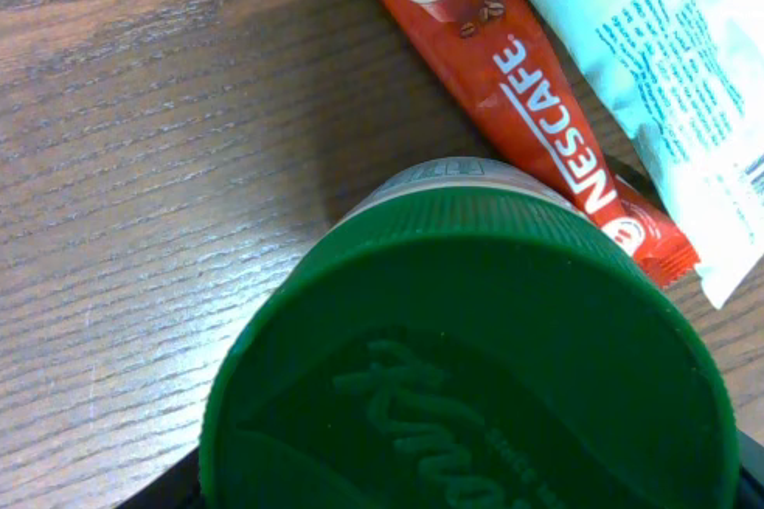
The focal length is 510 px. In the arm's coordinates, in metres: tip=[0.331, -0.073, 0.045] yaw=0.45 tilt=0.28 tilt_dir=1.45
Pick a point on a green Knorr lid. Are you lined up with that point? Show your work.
Green Knorr lid: at (468, 377)
Where the gripper would land: (426, 332)
Gap right in the image ~ -0.002 m
Gap up in the image ~ 0.023 m (measured in the arm's xy plane; from this camera angle, the point appears below the landing spot)
Image right, in the arm's axes = (cos(yaw), sin(yaw)) = (cos(0.45), sin(0.45)) = (0.900, 0.435)
Image up, in the arm's axes = (-sin(yaw), cos(yaw)) = (-0.435, 0.900)
Move = gap right * image right + gap up * image up = -0.002 * (0.900, 0.435) + 0.023 * (-0.435, 0.900) = (-0.012, 0.020) m
Goal = tip + move = (0.331, -0.073) + (-0.012, 0.020) = (0.319, -0.053) m
Distance to move = sqrt((-0.012)**2 + 0.020**2) = 0.023 m
Lined up (within 0.02 m)? 0.023 >= 0.02, so no
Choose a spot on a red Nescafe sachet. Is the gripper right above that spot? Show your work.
Red Nescafe sachet: at (538, 112)
Where the gripper would land: (426, 332)
Gap right in the image ~ 0.027 m
Gap up in the image ~ 0.061 m
Image right, in the arm's axes = (cos(yaw), sin(yaw)) = (cos(0.45), sin(0.45)) = (0.900, 0.435)
Image up, in the arm's axes = (-sin(yaw), cos(yaw)) = (-0.435, 0.900)
Move = gap right * image right + gap up * image up = 0.027 * (0.900, 0.435) + 0.061 * (-0.435, 0.900) = (-0.002, 0.067) m
Goal = tip + move = (0.331, -0.073) + (-0.002, 0.067) = (0.329, -0.006) m
Distance to move = sqrt((-0.002)**2 + 0.067**2) = 0.067 m
Lined up (within 0.02 m)? 0.067 >= 0.02, so no
